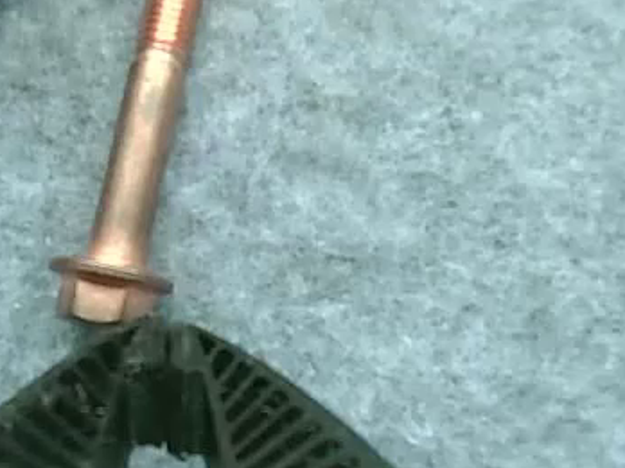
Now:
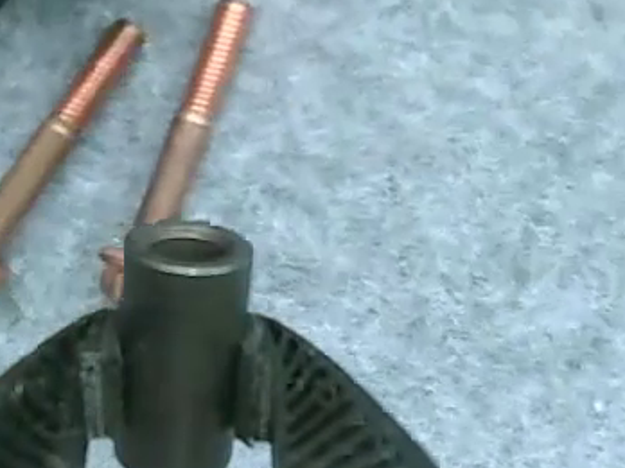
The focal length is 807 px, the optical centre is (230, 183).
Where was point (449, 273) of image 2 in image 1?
[570, 234]
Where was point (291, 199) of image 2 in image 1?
[315, 163]
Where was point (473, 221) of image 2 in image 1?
[581, 153]
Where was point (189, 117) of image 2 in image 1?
[146, 61]
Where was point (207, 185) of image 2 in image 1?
[193, 162]
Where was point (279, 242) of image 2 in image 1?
[308, 230]
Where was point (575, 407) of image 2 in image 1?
out of view
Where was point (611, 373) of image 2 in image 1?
out of view
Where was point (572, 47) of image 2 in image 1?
out of view
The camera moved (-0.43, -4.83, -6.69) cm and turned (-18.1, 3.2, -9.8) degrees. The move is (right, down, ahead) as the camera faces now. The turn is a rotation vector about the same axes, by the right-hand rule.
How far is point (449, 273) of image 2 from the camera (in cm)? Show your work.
Same point in image 1: (570, 234)
Lens distortion: small
Without the rotation = (570, 234) rotated by (18.1, -3.2, 9.8) degrees = (532, 32)
Parallax in y = 32 − 273 = -241 px
Pixels from centre = 32 − 183 = -151 px
Depth = (focal length × move down − pixels from centre × move ahead) ÷ parallax = (807 × (-4.83) − (-151) × (-6.69)) ÷ (-241) = (-3897.81 − 1010.19) ÷ (-241) = -4908 ÷ (-241) = 20.4 cm
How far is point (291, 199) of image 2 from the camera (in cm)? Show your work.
Same point in image 1: (315, 163)
Lens distortion: small
Without the rotation = (315, 163) rotated by (18.1, -3.2, 9.8) degrees = (298, -89)
Parallax in y = -89 − 199 = -288 px
Pixels from centre = -89 − 183 = -272 px
Depth = (focal length × move down − pixels from centre × move ahead) ÷ parallax = (807 × (-4.83) − (-272) × (-6.69)) ÷ (-288) = (-3897.81 − 1819.68) ÷ (-288) = -5717.49 ÷ (-288) = 19.9 cm
